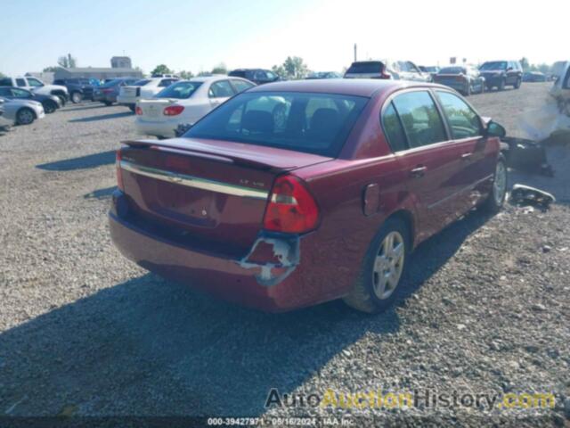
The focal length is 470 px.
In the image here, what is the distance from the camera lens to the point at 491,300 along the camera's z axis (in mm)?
3766

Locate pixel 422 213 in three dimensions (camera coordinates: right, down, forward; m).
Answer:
(1.14, 0.00, 3.87)

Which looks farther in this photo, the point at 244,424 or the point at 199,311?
the point at 199,311

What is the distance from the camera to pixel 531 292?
3.90 m

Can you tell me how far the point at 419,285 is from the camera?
4.03m

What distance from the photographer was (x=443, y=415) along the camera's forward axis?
2.55 meters

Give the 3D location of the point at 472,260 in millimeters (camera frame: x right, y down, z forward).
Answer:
(1826, 455, 4543)

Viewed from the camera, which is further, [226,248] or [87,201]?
[87,201]

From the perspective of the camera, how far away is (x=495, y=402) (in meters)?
2.66

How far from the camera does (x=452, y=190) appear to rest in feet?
14.5

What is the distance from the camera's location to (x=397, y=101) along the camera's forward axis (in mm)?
3773

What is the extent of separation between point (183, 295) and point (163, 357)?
867 mm

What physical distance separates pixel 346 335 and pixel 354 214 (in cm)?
88

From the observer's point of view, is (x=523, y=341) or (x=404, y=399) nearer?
(x=404, y=399)

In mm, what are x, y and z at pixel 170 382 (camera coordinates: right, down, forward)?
(-684, 1008, 2787)

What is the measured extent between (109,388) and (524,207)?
554 centimetres

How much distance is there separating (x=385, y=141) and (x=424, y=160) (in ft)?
1.85

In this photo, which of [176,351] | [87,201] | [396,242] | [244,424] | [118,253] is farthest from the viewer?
[87,201]

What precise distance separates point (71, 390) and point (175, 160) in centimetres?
153

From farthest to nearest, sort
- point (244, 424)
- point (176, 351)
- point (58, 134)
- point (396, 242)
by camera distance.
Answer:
point (58, 134) → point (396, 242) → point (176, 351) → point (244, 424)

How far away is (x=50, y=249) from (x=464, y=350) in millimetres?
4107

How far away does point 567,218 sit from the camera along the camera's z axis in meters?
5.68

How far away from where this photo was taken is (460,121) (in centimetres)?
477
